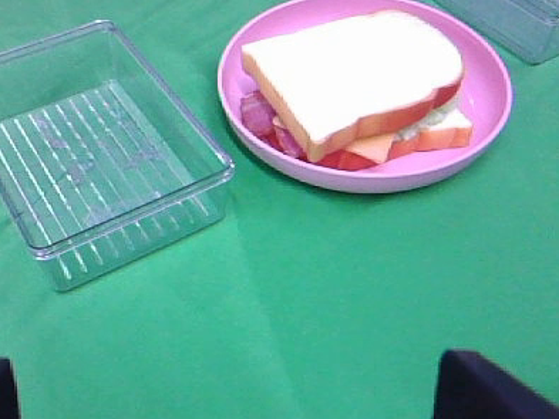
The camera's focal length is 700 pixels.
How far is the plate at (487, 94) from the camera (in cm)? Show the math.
True size ~ 20.8 cm
Edges: (219, 92), (511, 92)
Size in the image = 511 - 219 = 292 px
Distance = focal length * true size / size in the image = 700 * 20.8 / 292 = 49.9 cm
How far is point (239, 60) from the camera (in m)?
0.547
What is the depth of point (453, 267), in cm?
43.9
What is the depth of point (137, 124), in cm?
53.1
